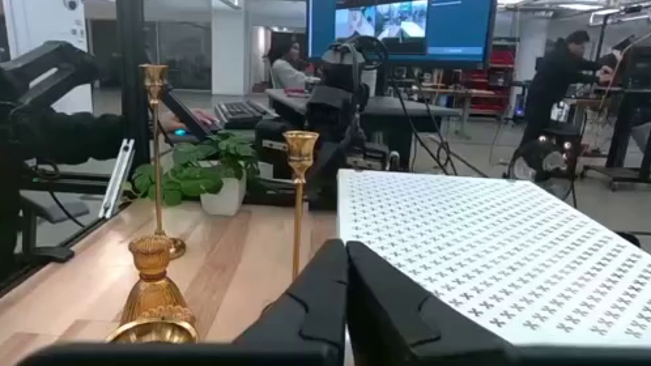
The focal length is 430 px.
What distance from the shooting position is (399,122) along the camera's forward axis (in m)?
1.130

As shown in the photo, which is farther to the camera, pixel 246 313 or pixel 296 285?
pixel 246 313

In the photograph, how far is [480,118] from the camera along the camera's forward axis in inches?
184.24

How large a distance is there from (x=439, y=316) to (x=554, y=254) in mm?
274

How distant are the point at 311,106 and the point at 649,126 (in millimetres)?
4538

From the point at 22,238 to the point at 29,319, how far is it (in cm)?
16.3

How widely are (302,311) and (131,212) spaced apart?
26.92 inches

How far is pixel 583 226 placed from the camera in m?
0.352

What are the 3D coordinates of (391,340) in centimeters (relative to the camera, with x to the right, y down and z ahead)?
(1.0, 2.4, 6.5)

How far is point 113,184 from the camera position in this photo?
678 mm

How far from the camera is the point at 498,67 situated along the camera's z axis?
4626 mm

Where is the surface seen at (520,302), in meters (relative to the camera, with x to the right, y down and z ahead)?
(0.105, 0.065, 0.232)

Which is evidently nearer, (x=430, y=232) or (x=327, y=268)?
(x=327, y=268)

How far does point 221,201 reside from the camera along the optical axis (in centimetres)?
67.9

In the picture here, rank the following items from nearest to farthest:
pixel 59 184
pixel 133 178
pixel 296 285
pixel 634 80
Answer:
pixel 296 285 < pixel 133 178 < pixel 59 184 < pixel 634 80

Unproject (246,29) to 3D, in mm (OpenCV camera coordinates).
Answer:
(-813, -1571, 4300)

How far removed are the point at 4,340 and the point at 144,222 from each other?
289 mm

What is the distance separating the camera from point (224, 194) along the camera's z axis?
0.673 metres

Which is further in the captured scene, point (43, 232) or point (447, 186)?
point (43, 232)

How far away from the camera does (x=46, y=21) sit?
10.337ft

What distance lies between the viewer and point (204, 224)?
651mm

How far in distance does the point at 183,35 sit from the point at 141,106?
3.891m

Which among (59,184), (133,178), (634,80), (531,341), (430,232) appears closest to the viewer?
(531,341)
